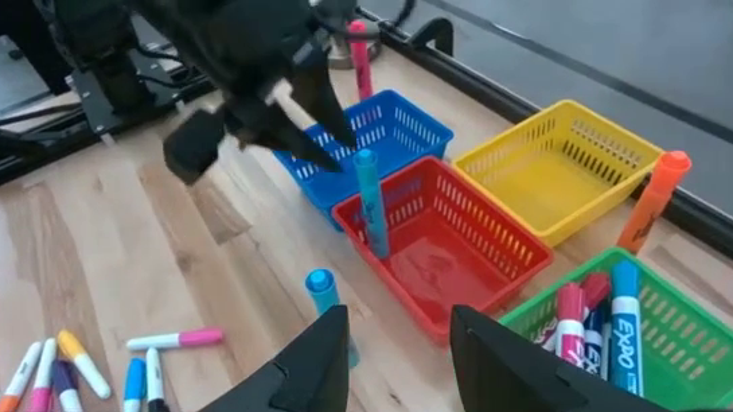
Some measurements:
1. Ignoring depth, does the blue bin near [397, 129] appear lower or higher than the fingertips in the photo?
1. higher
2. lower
1
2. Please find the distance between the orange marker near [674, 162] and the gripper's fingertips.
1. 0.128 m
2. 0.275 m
2
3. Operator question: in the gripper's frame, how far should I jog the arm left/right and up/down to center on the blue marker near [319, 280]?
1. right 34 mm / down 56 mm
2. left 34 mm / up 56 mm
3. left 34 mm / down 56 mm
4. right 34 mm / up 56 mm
3
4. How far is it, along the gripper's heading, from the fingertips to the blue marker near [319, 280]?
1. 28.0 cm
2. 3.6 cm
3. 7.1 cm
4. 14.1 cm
4
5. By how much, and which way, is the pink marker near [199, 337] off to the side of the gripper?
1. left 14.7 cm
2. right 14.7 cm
1
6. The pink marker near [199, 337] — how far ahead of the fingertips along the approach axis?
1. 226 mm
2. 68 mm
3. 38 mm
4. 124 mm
1
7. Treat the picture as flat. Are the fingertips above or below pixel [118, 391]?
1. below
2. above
2
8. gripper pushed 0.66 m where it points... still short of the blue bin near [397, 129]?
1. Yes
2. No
2
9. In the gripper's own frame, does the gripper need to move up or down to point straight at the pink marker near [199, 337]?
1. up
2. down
2
